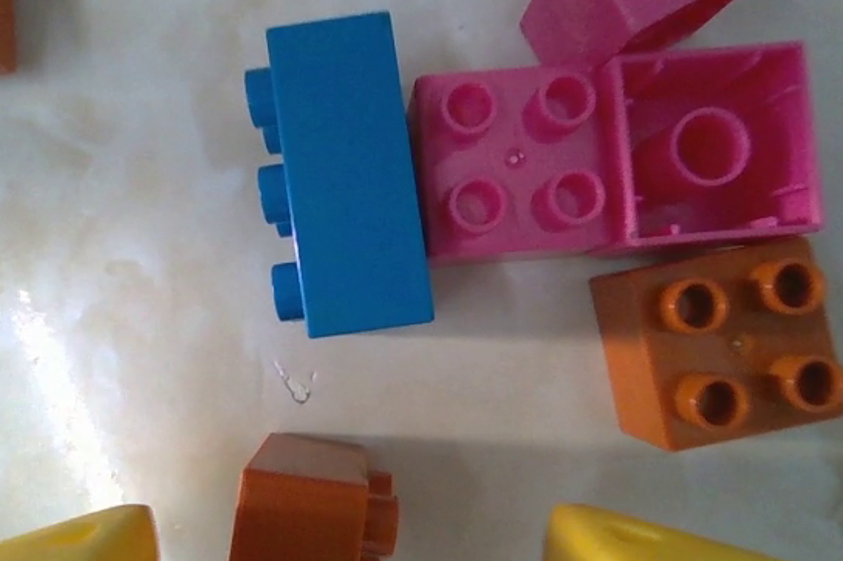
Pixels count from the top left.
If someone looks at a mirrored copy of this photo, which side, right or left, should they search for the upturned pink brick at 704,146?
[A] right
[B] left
[B]
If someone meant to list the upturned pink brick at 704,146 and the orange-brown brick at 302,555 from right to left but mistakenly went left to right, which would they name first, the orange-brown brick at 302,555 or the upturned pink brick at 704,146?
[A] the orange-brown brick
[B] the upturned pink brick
[A]
